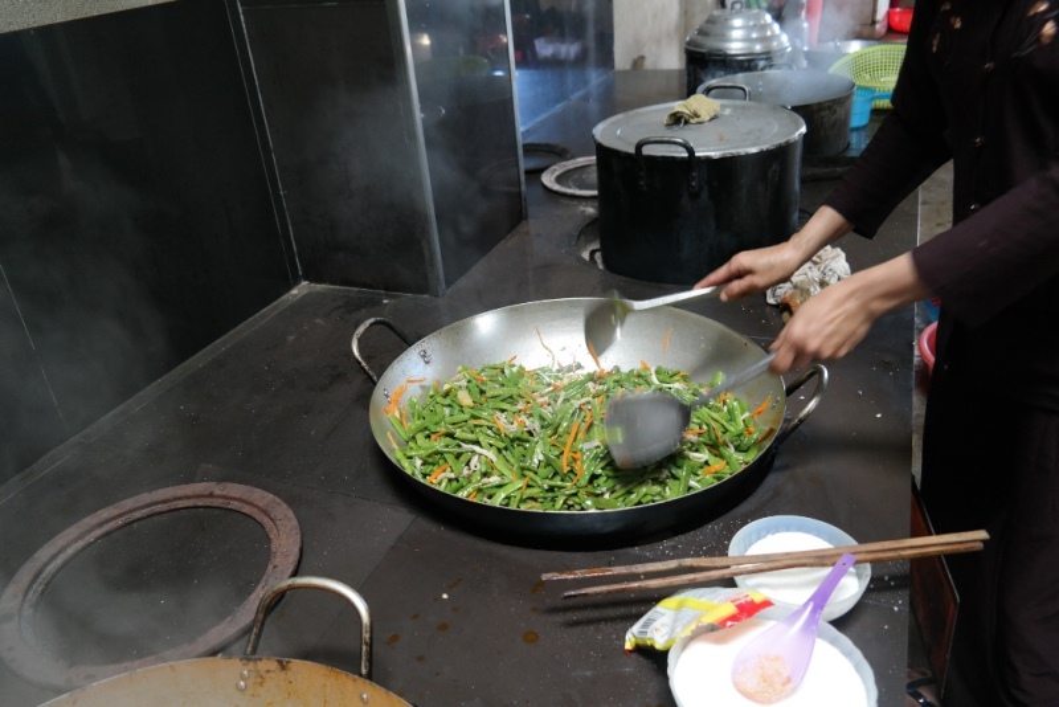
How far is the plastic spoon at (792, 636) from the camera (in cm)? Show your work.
Opposite edges: (731, 677), (855, 561)
Actual size across the view ≈ 16.3 cm
Size in pixels = √((855 − 731)² + (677 − 561)²) = 170 px
Focal length ≈ 800 px
Distance = focal length × actual size ÷ size in pixels = 800 × 16.3 ÷ 170 = 76.7 cm
